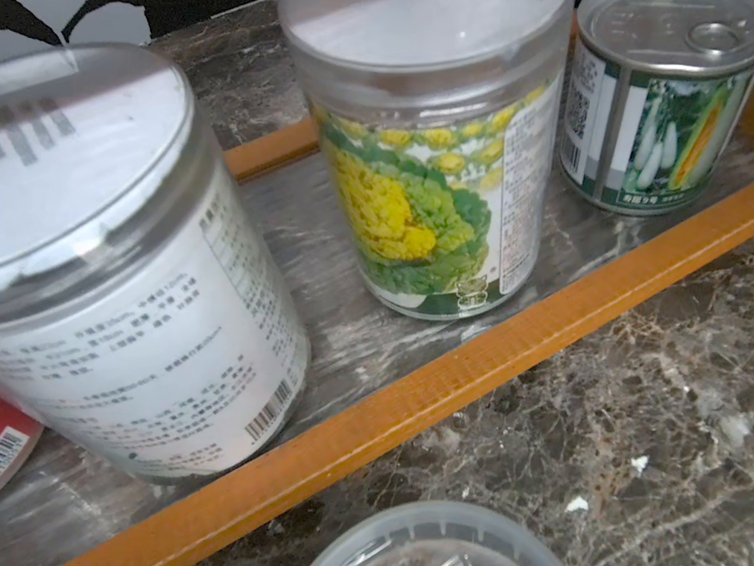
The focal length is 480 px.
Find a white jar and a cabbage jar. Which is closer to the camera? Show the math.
White jar: pixel (70, 269), depth ≈ 9.5 cm
Cabbage jar: pixel (429, 158), depth ≈ 13.3 cm
Depths: 9.5 < 13.3
Answer: white jar
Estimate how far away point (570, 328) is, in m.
0.180
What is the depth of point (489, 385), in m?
0.174
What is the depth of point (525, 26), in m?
0.117
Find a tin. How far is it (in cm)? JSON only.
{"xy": [665, 84], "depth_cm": 17.2}
